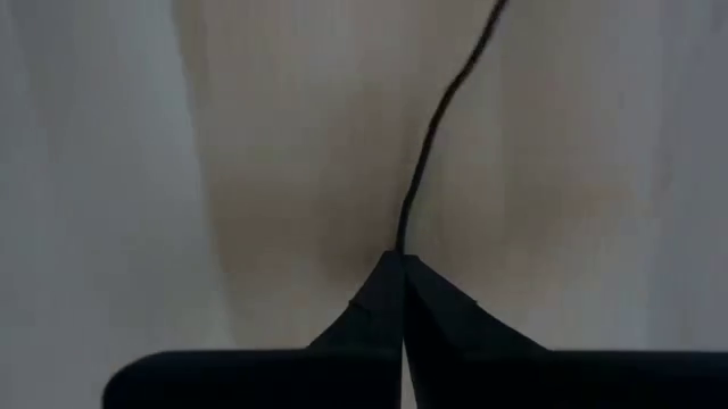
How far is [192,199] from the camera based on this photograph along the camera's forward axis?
10.6 centimetres

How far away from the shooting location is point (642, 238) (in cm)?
10.6

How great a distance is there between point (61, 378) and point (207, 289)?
0.057 metres

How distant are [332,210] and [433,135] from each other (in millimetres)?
35

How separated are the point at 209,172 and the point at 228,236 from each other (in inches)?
0.76

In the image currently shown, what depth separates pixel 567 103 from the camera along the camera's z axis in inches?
3.92

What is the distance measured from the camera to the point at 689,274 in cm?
10.7

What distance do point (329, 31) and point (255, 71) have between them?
0.023 metres

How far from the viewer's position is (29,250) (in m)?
0.108

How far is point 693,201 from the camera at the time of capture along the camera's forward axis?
10.4cm

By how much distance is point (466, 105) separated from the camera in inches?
3.94

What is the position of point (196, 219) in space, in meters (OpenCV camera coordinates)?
(-0.050, 0.004, 0.106)

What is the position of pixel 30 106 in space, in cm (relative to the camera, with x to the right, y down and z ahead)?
(-9.4, -2.8, 10.2)

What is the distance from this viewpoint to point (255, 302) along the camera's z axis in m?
0.110

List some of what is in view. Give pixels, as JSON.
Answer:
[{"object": "thin cord", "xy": [435, 122]}]
